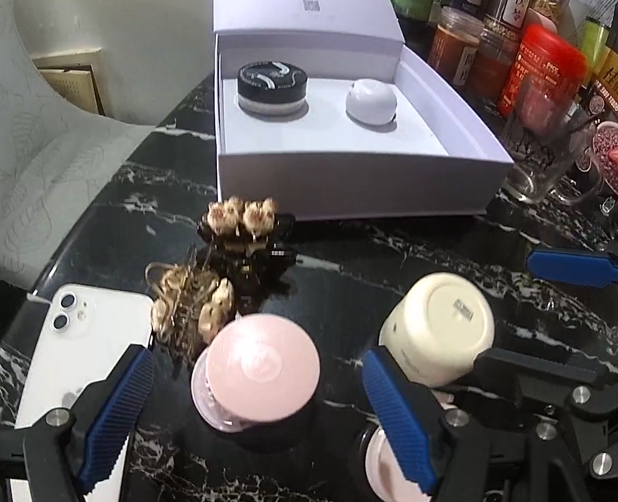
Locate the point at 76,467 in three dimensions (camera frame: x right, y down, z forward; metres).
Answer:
(-0.050, 0.049, 0.050)

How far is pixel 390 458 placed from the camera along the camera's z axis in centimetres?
13.3

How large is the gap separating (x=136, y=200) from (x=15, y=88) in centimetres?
66.5

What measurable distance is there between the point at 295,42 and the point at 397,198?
0.742 feet

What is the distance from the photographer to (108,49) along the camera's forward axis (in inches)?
23.91

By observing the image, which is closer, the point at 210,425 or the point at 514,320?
the point at 210,425

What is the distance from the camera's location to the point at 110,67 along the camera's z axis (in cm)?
64.9

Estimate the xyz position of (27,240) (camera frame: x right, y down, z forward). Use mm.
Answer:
(-530, -22, 478)

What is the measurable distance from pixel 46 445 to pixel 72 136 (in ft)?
2.737

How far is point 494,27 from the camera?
0.343 m

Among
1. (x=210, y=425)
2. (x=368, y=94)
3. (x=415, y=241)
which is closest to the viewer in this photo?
(x=210, y=425)

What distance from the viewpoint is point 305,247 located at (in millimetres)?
223

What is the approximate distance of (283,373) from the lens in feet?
0.460

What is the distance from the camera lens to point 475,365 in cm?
12.0

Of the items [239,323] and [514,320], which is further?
[514,320]

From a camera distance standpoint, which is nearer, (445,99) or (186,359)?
(186,359)

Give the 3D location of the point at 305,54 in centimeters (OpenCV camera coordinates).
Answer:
(0.3, -22.4, 34.1)

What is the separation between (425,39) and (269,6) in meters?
0.221

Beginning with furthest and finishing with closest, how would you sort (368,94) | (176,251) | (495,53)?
(495,53) → (368,94) → (176,251)

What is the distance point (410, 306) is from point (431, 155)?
0.355ft

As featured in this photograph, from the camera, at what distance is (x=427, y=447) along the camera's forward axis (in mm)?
69

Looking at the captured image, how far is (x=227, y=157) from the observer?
0.179m

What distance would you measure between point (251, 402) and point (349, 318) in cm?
8.6
